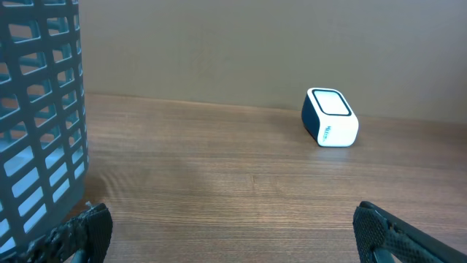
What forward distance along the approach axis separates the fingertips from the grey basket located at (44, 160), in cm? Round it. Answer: 11 centimeters
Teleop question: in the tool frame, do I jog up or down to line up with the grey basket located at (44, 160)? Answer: down
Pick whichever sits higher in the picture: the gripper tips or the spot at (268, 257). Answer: the gripper tips
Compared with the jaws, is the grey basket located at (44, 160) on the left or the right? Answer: left
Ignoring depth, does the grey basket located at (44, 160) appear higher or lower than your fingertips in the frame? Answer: higher
